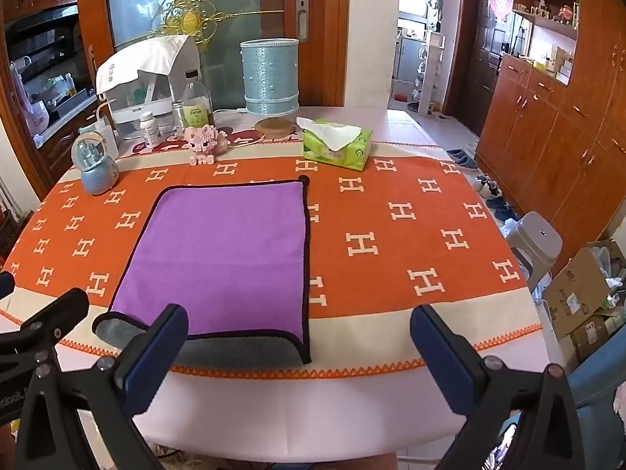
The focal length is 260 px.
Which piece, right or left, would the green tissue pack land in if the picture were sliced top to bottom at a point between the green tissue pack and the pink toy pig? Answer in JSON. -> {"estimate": "right"}
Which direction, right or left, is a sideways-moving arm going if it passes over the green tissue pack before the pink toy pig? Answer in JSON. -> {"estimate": "left"}
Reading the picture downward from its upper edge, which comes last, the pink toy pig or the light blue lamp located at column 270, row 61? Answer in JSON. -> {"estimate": "the pink toy pig"}
